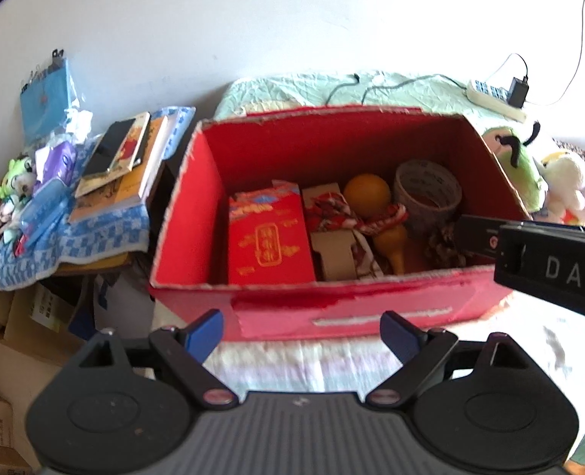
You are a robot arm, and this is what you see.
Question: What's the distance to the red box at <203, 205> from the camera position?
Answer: approximately 27.5 cm

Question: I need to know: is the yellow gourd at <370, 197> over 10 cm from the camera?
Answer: yes

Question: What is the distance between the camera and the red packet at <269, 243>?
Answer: approximately 28.0 cm

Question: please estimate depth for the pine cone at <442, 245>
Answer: approximately 26.7 cm

